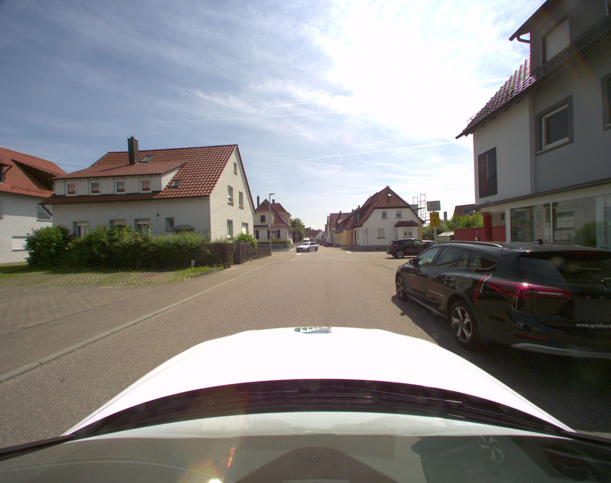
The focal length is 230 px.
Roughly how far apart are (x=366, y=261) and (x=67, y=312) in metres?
15.9

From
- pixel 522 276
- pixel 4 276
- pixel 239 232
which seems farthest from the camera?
pixel 239 232

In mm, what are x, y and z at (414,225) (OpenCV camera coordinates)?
(14925, -2093, 32468)

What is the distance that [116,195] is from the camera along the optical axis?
50.4 ft

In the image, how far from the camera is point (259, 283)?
8.54 m

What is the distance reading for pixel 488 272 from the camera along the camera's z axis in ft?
9.79

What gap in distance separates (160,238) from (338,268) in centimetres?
995

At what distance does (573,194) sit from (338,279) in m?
7.87

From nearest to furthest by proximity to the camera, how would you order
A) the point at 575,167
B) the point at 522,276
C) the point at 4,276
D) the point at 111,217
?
the point at 522,276
the point at 575,167
the point at 4,276
the point at 111,217

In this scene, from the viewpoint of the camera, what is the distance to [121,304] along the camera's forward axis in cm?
565

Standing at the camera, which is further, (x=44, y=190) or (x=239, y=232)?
(x=44, y=190)

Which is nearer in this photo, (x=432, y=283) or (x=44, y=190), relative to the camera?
(x=432, y=283)

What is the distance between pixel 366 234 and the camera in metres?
33.5

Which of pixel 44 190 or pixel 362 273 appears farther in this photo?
pixel 44 190

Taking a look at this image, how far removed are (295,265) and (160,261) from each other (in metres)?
7.57

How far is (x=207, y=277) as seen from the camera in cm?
985

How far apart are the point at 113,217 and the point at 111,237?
3.67 metres

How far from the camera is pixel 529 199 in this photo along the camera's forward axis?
28.0 ft

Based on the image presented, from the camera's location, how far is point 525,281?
251 cm

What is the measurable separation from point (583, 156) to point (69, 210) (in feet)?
85.5

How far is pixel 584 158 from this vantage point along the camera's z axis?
689 centimetres

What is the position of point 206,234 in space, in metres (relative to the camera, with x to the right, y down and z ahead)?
(-5.84, -0.31, 12.89)

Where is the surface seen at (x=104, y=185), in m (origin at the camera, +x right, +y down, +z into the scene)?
(-13.89, -3.62, 15.45)
